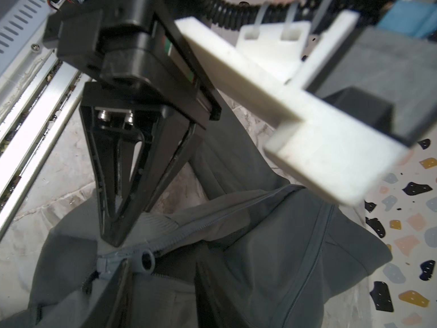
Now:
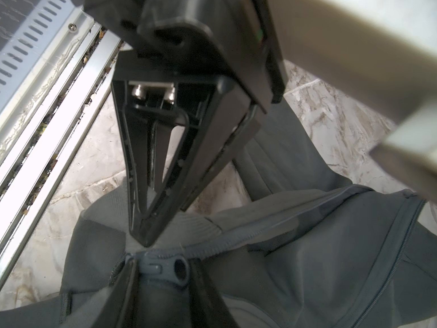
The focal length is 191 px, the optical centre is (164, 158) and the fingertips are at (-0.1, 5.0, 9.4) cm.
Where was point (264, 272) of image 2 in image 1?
[222, 264]
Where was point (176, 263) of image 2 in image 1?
[143, 256]
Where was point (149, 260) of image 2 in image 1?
[119, 258]
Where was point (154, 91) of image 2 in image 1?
[117, 115]
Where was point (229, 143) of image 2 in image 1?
[178, 153]
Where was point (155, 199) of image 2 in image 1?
[122, 204]
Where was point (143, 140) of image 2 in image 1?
[110, 155]
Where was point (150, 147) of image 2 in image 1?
[117, 160]
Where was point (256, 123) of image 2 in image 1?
[198, 137]
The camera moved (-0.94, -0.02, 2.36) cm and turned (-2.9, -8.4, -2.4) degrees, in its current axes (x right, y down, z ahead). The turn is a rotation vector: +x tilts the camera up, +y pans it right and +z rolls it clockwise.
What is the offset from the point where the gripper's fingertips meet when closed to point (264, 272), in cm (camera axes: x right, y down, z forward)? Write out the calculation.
In image 1: (222, 264)
Lens distortion: small
With the camera's turn undone = (222, 264) rotated by (2.9, 8.4, 2.4) degrees = (248, 260)
Shift in x = 248 - 264 = -16 px
Pixels from centre = 248 - 164 = 84 px
Depth = (focal length · move right - pixels from centre · move ahead) / shift = (191 · (-0.94) - 84 · 2.36) / (-16) = (-179.54 - 198.24) / (-16) = -377.78 / (-16) = 23.6 cm
Right of the camera ≈ 12.5 cm
Down from the camera ≈ 13.2 cm
Offset = (right, down, depth) - fingertips = (12.5, 13.2, 23.6) - (-0.1, 5.0, 9.4) = (12.6, 8.2, 14.2) cm
Between the fingers? no
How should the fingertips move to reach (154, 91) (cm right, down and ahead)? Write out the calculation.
In image 1: (117, 115)
Lens distortion: small, but non-square pixels can throw off triangulation
Estimated depth ≈ 8.6 cm
Right of the camera ≈ -0.4 cm
Down from the camera ≈ -2.8 cm
Offset = (right, down, depth) - fingertips = (-0.4, -2.8, 8.6) - (-0.1, 5.0, 9.4) = (-0.3, -7.8, -0.8) cm
Between the fingers? no
